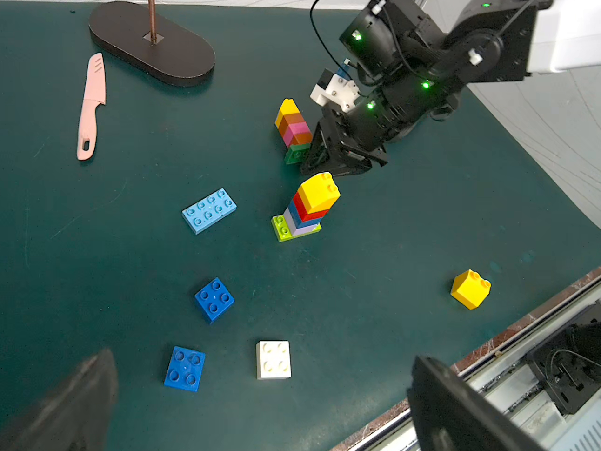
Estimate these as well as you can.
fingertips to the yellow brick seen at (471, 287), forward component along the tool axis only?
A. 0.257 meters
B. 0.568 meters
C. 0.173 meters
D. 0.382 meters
A.
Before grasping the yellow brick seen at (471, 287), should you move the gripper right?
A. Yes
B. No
A.
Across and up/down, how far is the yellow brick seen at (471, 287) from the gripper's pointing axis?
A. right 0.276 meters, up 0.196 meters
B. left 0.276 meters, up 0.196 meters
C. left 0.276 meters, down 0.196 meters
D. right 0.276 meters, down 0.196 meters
D.
